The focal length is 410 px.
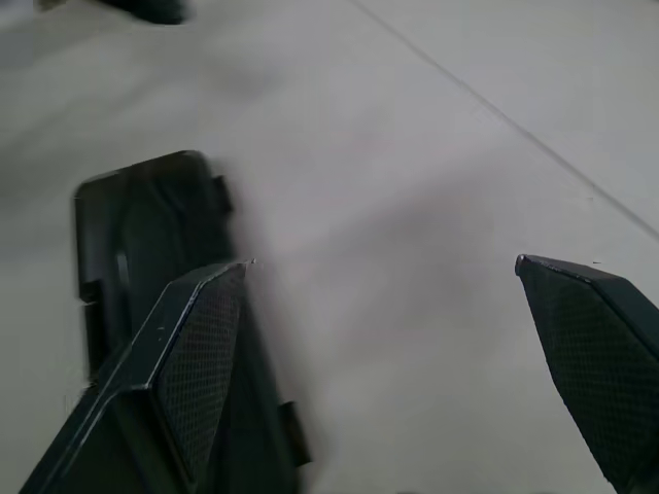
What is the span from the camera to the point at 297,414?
0.181 m

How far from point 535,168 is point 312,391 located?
0.633 feet

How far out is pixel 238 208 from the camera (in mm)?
246

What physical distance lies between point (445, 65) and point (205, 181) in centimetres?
20.4

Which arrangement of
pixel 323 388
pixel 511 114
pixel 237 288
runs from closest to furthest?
pixel 237 288 → pixel 323 388 → pixel 511 114

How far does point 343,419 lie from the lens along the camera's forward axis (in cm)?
17.7

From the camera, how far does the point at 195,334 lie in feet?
0.227

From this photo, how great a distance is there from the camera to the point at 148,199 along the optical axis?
0.227m

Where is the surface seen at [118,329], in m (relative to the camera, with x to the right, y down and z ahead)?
(-0.100, 0.039, 0.191)

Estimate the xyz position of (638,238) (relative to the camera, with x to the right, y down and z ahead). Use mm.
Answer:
(175, -5, 229)

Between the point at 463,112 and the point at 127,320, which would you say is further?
the point at 463,112

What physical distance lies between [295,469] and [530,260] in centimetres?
12.2

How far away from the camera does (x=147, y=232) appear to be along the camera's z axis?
0.218 m

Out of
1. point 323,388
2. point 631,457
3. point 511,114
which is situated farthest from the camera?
point 511,114

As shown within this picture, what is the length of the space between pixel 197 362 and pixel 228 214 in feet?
0.604

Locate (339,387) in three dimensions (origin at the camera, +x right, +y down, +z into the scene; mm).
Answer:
(5, 64, 185)

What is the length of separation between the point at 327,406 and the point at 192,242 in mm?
108

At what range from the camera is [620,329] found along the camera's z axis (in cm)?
6.5

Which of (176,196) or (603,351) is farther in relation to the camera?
(176,196)

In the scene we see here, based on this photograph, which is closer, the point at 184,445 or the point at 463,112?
the point at 184,445

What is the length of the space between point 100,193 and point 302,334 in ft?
0.467

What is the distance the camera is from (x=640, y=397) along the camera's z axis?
6.1 cm

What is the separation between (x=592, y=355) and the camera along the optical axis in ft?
0.238
